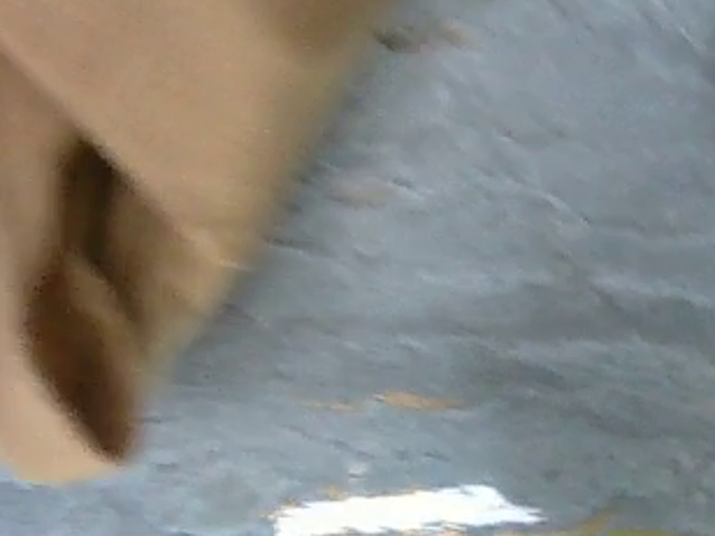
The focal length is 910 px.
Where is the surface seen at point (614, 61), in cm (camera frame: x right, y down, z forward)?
(2.9, -2.4, 10.1)

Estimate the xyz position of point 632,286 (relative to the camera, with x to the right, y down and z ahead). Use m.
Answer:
(0.033, 0.002, 0.105)

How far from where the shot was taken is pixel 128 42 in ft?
0.33

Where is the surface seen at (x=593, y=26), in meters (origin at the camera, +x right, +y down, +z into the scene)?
(0.027, -0.028, 0.101)

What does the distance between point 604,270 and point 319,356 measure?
0.134ft

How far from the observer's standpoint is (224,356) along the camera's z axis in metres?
0.13

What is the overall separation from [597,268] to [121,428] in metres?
0.06

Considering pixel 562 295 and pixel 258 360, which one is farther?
pixel 258 360

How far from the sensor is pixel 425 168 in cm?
11.3

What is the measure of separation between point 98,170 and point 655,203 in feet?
0.23

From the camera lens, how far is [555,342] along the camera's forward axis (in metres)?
0.11

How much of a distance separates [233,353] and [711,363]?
0.07 meters

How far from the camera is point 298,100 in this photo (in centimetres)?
10.3

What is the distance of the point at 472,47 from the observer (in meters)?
0.11

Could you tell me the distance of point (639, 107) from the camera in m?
0.10

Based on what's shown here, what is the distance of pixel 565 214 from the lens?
10.7 centimetres

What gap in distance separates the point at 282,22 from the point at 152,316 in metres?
0.04

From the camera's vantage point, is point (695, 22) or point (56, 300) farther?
point (56, 300)

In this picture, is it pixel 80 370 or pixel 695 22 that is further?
pixel 80 370

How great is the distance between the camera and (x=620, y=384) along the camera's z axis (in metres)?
0.11

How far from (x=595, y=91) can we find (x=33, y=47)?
2.51 inches
